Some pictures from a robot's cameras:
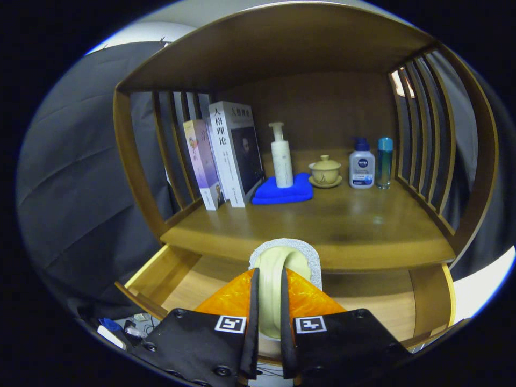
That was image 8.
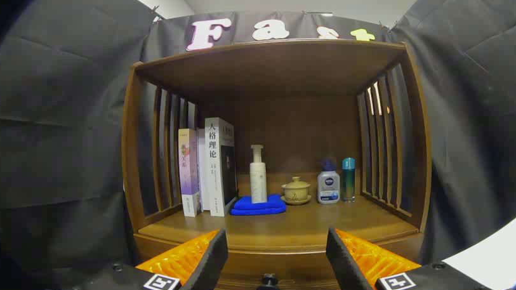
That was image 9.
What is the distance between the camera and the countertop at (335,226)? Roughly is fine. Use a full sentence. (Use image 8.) The camera depth at the countertop at (335,226) is 26cm.
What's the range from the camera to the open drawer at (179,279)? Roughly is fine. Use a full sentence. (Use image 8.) Along the camera's viewing axis, the open drawer at (179,279) is 32cm out.
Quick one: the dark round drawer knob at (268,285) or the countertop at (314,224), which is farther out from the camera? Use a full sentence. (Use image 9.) Between the countertop at (314,224) and the dark round drawer knob at (268,285), the greater distance from the camera belongs to the countertop.
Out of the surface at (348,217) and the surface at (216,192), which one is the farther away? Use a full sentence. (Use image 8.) Depth comparison of the surface at (348,217) and the surface at (216,192): the farther is the surface at (216,192).
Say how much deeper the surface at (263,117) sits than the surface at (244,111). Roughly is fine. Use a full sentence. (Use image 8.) The front-to-back separation from the surface at (244,111) back to the surface at (263,117) is 7cm.
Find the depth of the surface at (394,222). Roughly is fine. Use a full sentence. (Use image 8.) Looking through the camera, the surface at (394,222) is about 23cm away.
